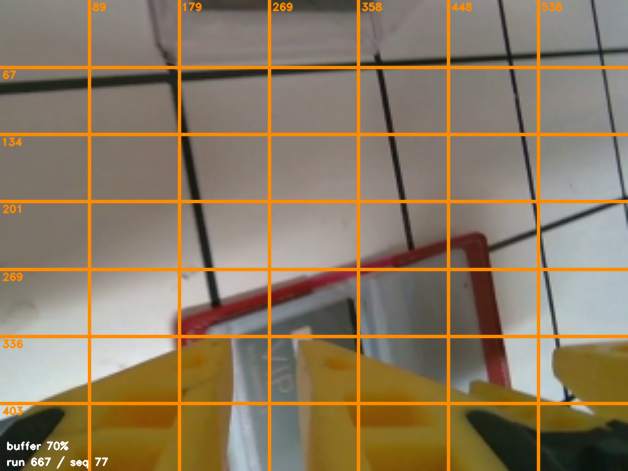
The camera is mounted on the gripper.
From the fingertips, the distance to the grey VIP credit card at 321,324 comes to 9.2 cm.
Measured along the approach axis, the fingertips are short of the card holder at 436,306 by 9.8 cm.
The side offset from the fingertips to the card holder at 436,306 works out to 8.0 cm to the right.
